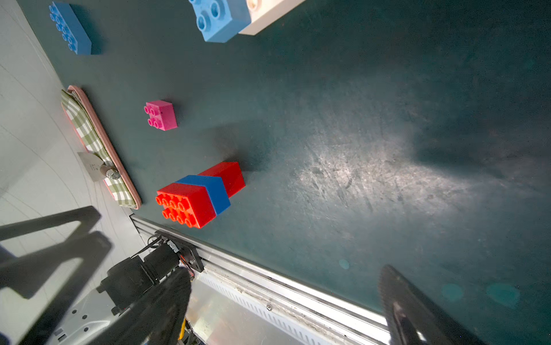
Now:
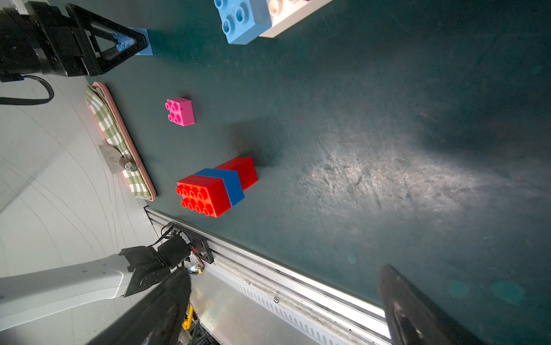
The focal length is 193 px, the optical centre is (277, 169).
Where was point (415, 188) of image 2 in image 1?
[406, 190]
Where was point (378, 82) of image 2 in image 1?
[366, 81]
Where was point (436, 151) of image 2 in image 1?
[427, 152]
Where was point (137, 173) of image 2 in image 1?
[120, 181]
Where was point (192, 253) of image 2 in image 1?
[181, 262]
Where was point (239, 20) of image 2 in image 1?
[215, 15]
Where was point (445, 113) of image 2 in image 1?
[436, 112]
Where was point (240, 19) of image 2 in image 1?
[216, 15]
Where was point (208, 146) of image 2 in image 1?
[192, 151]
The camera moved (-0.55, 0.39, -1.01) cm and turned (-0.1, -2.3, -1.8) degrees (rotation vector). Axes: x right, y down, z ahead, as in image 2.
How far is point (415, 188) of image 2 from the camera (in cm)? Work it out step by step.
Same point in image 1: (406, 190)
Lens distortion: small
Without the rotation = (406, 190) rotated by (0.1, 2.3, 1.8) degrees = (417, 195)
Parallax in y = 195 - 188 = 7 px, too small to triangulate
Depth: about 14.7 cm
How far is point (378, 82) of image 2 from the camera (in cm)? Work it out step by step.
Same point in image 1: (366, 81)
Lens distortion: small, but non-square pixels can throw off triangulation
Depth: about 13.8 cm
